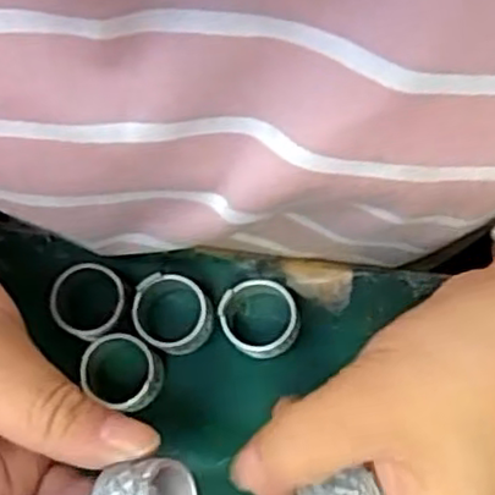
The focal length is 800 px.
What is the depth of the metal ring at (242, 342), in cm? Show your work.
Endpoints: (216, 316), (300, 316)
Actual size ≈ 3.1 cm
Apparent size = 300 - 216 = 84 px
Depth = focal length · actual size / apparent size = 800 · 3.1 / 84 = 29.5 cm
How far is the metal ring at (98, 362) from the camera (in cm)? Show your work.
Endpoints: (79, 373), (164, 373)
Actual size ≈ 3.2 cm
Apparent size = 164 - 79 = 85 px
Depth = focal length · actual size / apparent size = 800 · 3.2 / 85 = 30.1 cm
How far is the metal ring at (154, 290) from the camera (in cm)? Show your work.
Endpoints: (172, 273), (172, 355)
Actual size ≈ 3.1 cm
Apparent size = 355 - 273 = 82 px
Depth = focal length · actual size / apparent size = 800 · 3.1 / 82 = 30.2 cm
